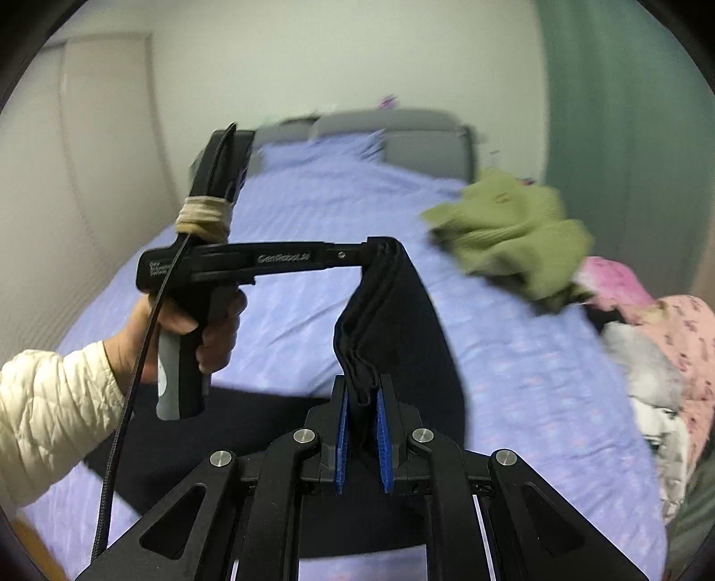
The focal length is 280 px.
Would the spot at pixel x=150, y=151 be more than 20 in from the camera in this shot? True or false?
True.
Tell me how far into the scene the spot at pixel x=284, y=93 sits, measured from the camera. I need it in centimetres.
Around 137.1 cm.
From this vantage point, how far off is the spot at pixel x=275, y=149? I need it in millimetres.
Around 1338 mm.
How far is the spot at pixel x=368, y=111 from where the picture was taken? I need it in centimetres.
Around 133.8 cm.
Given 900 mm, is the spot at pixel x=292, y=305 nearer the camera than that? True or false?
True.
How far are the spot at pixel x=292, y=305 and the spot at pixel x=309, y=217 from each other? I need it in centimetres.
Around 51.2 cm.
